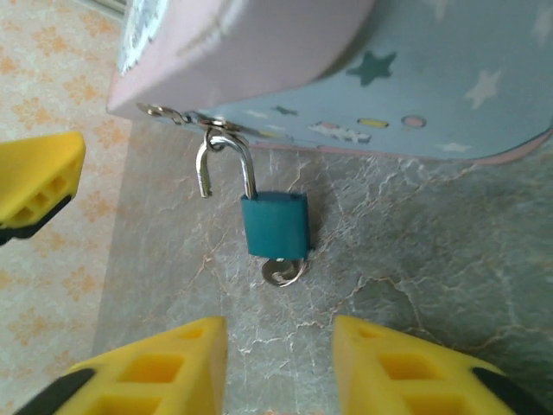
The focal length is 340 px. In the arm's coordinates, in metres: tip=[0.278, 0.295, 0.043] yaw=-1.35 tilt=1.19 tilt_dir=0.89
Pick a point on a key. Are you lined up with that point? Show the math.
Key: pixel (283, 272)
Going straight down, the gripper lands at: (355, 331)
Gap right in the picture ≈ -0.032 m
Gap up in the picture ≈ 0.023 m
Picture right, in the arm's axes = (cos(yaw), sin(yaw)) = (cos(-1.35), sin(-1.35)) = (0.219, -0.976)
Picture up, in the arm's axes = (-sin(yaw), cos(yaw)) = (0.976, 0.219)
Move = gap right × picture right + gap up × picture up = -0.032 × (0.219, -0.976) + 0.023 × (0.976, 0.219) = (0.015, 0.036) m
Goal = tip + move = (0.278, 0.295) + (0.015, 0.036) = (0.293, 0.331) m
Distance to move = √(0.015² + 0.036²) = 0.039 m
Lined up (within 0.02 m)? 0.039 ≥ 0.02, so no
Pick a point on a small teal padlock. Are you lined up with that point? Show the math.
Small teal padlock: pixel (276, 222)
Going straight down, the gripper lands at: (355, 331)
Gap right in the picture ≈ -0.013 m
Gap up in the picture ≈ 0.037 m
Picture right, in the arm's axes = (cos(yaw), sin(yaw)) = (cos(-1.35), sin(-1.35)) = (0.219, -0.976)
Picture up, in the arm's axes = (-sin(yaw), cos(yaw)) = (0.976, 0.219)
Move = gap right × picture right + gap up × picture up = -0.013 × (0.219, -0.976) + 0.037 × (0.976, 0.219) = (0.033, 0.021) m
Goal = tip + move = (0.278, 0.295) + (0.033, 0.021) = (0.311, 0.316) m
Distance to move = √(0.033² + 0.021²) = 0.039 m
Lined up (within 0.02 m)? 0.039 ≥ 0.02, so no
